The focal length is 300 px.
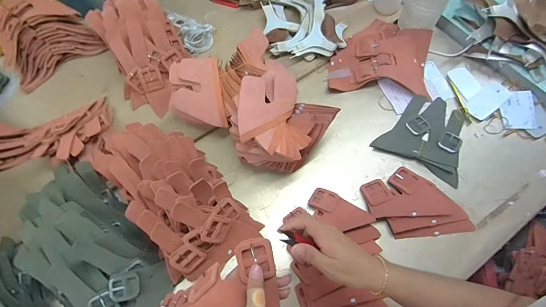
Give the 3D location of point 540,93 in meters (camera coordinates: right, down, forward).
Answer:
(0.584, -0.130, 0.655)

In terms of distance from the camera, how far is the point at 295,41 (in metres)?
0.733

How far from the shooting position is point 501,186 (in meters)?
0.589

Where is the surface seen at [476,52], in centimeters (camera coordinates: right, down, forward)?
(48.2, -23.8, 70.9)

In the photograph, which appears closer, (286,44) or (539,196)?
(539,196)

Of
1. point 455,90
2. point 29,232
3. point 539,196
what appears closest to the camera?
point 29,232

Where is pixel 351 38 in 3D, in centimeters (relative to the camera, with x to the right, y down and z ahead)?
(19.5, -28.8, 74.6)

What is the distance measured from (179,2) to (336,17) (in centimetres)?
44.5

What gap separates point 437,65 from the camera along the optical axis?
71.0 cm

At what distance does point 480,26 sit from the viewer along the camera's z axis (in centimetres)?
70.0

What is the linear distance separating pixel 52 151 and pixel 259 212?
1.452 feet

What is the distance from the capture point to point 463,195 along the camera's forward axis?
587 mm

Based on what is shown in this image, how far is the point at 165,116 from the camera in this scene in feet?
2.268

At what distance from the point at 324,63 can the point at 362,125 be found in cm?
18.8

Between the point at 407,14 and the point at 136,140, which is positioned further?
the point at 407,14

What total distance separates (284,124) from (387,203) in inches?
9.72

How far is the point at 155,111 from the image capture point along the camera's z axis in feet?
2.290

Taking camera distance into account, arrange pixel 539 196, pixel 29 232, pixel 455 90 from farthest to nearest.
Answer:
pixel 455 90
pixel 539 196
pixel 29 232

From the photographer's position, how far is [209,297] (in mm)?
374

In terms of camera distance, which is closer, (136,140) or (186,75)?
(136,140)

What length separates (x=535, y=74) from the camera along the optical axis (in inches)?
26.29

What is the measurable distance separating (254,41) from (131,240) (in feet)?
1.558

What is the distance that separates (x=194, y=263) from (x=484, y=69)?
76.8 centimetres
